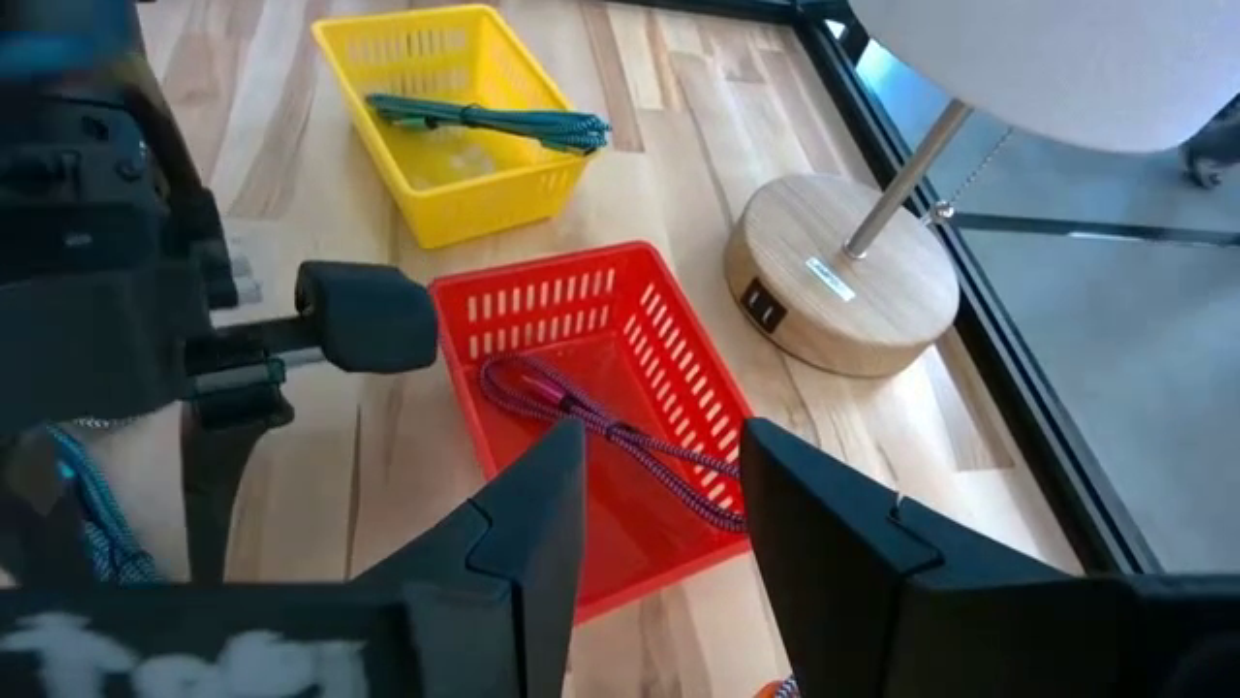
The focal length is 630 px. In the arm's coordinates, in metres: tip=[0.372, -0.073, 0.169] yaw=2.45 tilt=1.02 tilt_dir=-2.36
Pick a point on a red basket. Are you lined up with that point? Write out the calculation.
Red basket: at (580, 388)
Where the gripper would land, going straight down: (567, 660)
Error right in the picture ≈ -0.004 m
Error up in the picture ≈ 0.108 m
Picture right, in the arm's axes = (cos(yaw), sin(yaw)) = (cos(2.45), sin(2.45)) = (-0.770, 0.638)
Picture up, in the arm's axes = (-sin(yaw), cos(yaw)) = (-0.638, -0.770)
Move = error right · picture right + error up · picture up = -0.004 · (-0.770, 0.638) + 0.108 · (-0.638, -0.770) = (-0.066, -0.086) m
Target = tip + move = (0.372, -0.073) + (-0.066, -0.086) = (0.306, -0.159) m
Length of the move = √((-0.066)² + (-0.086)²) = 0.108 m
Lined up (within 0.02 m)? 0.108 ≥ 0.02, so no
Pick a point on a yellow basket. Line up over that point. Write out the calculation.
Yellow basket: at (456, 206)
Where the gripper would land, going straight down: (567, 660)
Error right in the picture ≈ -0.074 m
Error up in the picture ≈ 0.204 m
Picture right, in the arm's axes = (cos(yaw), sin(yaw)) = (cos(2.45), sin(2.45)) = (-0.770, 0.638)
Picture up, in the arm's axes = (-sin(yaw), cos(yaw)) = (-0.638, -0.770)
Move = error right · picture right + error up · picture up = -0.074 · (-0.770, 0.638) + 0.204 · (-0.638, -0.770) = (-0.073, -0.204) m
Target = tip + move = (0.372, -0.073) + (-0.073, -0.204) = (0.299, -0.277) m
Length of the move = √((-0.073)² + (-0.204)²) = 0.217 m
Already lined up (within 0.02 m)? 0.217 ≥ 0.02, so no
